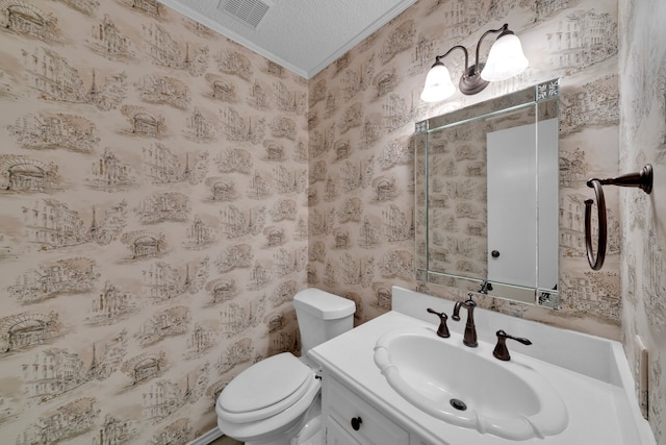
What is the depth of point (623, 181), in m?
0.467
